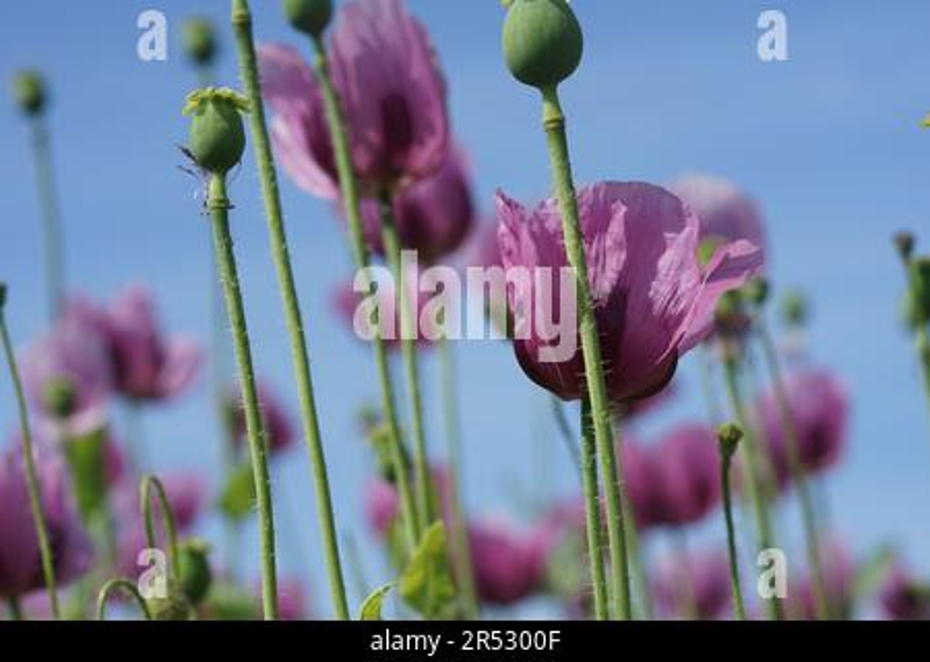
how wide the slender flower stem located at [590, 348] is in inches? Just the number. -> 0.2
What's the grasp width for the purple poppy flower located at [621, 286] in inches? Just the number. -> 3.3
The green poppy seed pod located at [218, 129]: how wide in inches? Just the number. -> 0.7
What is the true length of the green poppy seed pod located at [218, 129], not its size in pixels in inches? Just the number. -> 1.1
